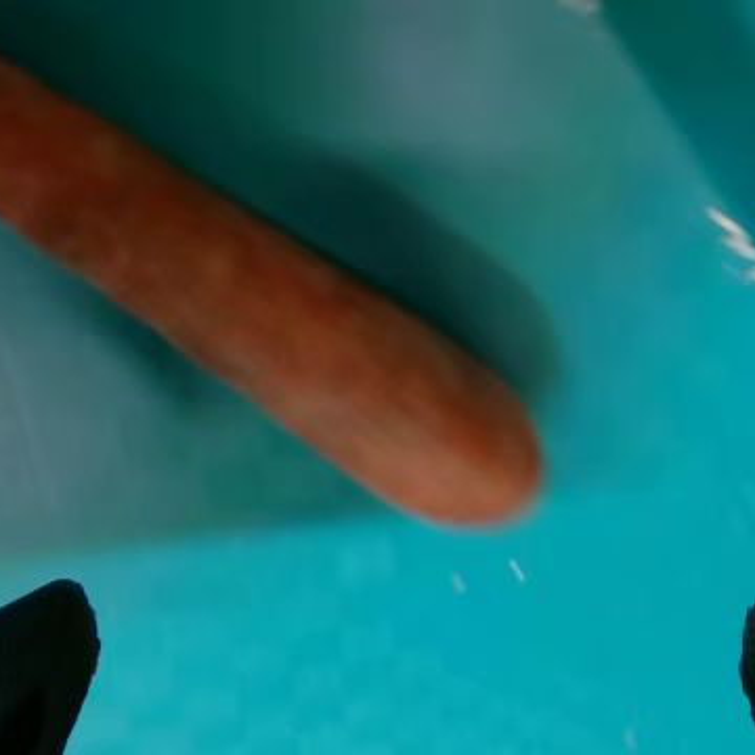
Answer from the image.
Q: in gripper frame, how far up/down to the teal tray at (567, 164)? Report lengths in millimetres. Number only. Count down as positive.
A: -55
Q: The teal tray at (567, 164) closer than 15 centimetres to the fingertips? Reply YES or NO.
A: YES
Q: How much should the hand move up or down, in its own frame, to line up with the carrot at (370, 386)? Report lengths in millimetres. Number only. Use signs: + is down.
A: -29
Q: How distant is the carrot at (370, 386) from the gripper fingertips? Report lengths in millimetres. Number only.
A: 33
